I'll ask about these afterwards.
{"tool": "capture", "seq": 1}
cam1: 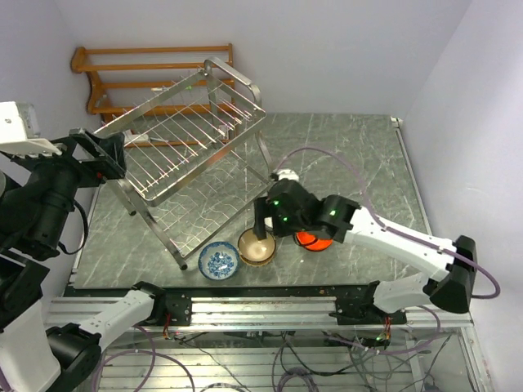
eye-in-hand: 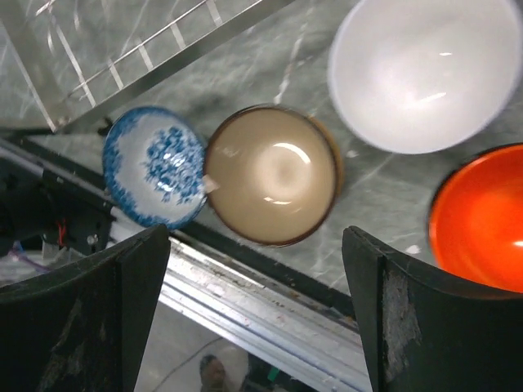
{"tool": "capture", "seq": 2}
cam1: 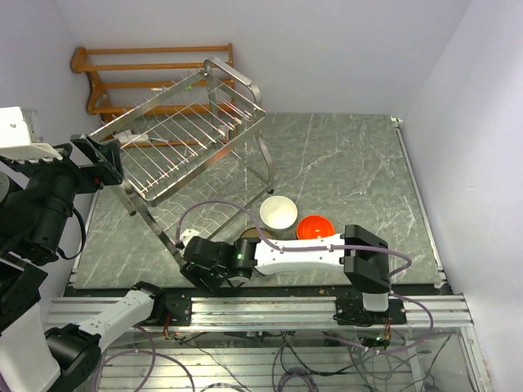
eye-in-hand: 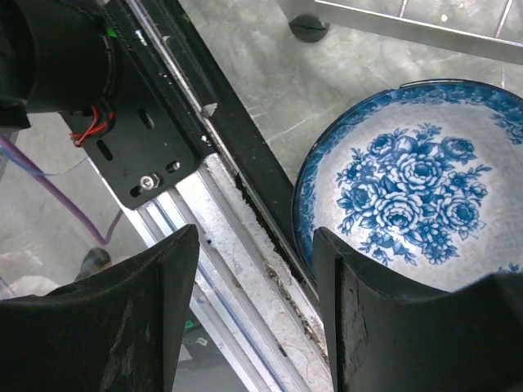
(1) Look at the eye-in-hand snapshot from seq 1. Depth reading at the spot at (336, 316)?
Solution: ~0.345 metres
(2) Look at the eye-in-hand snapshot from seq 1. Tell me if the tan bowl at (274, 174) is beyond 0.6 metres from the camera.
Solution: no
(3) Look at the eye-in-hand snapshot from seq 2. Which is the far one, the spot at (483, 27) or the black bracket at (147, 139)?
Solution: the black bracket at (147, 139)
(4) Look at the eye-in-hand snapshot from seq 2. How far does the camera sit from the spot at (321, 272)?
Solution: ~0.121 metres
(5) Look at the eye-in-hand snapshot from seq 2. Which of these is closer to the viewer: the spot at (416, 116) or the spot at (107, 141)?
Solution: the spot at (416, 116)
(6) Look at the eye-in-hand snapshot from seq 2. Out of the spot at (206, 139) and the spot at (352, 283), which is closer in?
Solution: the spot at (352, 283)
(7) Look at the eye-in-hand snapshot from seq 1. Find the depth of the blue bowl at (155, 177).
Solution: ~0.351 metres
